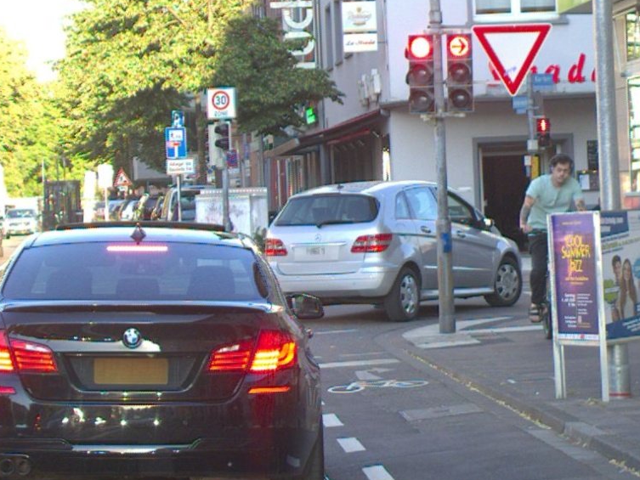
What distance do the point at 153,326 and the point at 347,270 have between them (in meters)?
19.5

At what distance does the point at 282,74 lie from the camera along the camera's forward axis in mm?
62292

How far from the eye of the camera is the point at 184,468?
13541 mm

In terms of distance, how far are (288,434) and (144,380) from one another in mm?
719

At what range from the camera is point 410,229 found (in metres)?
33.1

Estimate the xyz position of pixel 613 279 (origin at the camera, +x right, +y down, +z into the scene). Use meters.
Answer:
(1.95, 0.26, 19.38)

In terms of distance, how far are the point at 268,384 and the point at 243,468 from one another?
1.33ft

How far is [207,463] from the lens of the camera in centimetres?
1349

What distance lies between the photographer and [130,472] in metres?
13.5

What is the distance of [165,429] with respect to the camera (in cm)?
1345

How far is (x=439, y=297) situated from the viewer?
33605mm

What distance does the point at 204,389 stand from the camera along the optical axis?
1344cm

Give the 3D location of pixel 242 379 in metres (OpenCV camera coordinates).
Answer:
(-0.36, 0.65, 13.58)

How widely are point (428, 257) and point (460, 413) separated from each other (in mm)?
12675

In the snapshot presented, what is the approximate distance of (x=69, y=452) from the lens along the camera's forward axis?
44.2 feet

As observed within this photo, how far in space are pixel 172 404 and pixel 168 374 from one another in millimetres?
143

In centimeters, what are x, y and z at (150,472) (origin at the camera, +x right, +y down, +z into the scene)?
(-79, 108, 1353)

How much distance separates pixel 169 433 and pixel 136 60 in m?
50.1
